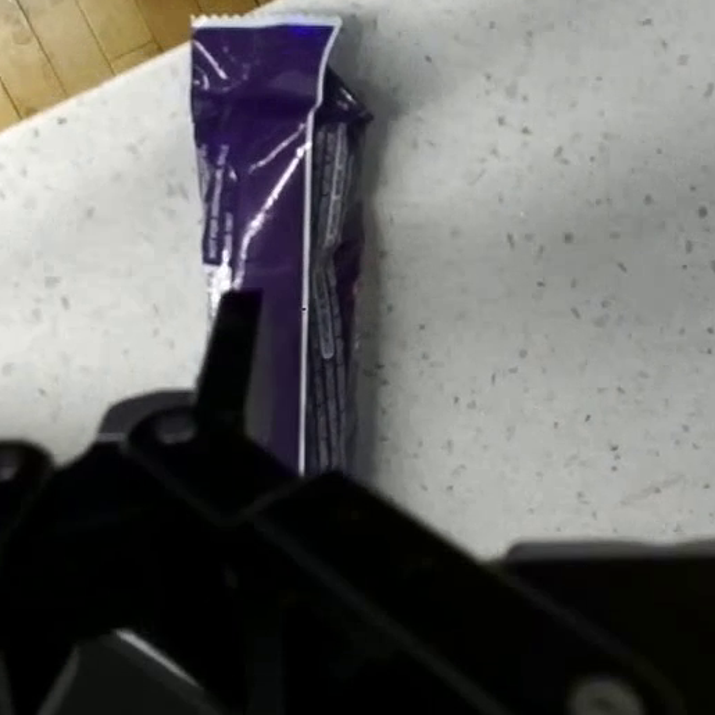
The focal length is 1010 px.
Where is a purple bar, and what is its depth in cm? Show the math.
Pixel: (268, 164)
Edge pixels: (202, 243), (361, 243)
Span in pixels = 361 - 202 = 159 px
Real span: about 3.8 cm
Depth = focal length * real span / span in pixels = 1010 * 3.8 / 159 = 24.1 cm
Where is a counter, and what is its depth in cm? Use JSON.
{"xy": [705, 139], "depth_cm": 25.4}
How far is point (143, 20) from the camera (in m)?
1.099
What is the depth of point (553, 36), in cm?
24.8
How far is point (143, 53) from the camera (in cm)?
110.8
